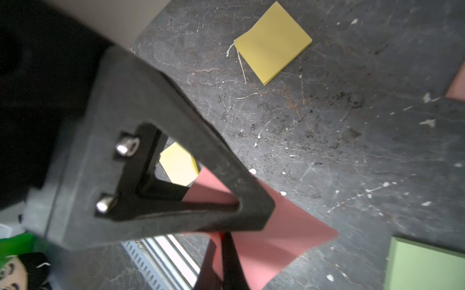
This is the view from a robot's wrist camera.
### Is the thin green page at (415,272) positioned less than 100 mm from the arm's fingertips? Write 1 for yes and 0 for no.
0

### Can you tell me how I should move the hand, sideways, vertically and forward or back, to get to the thin yellow page at (276,38)?
73 mm to the right, 111 mm up and 208 mm forward

### Depth of the pink page at (268,249) from the viewer?
82 mm

### Does aligning the hand with the pink page at (268,249) involve moving right? Write 1 for yes and 0 for no.
1

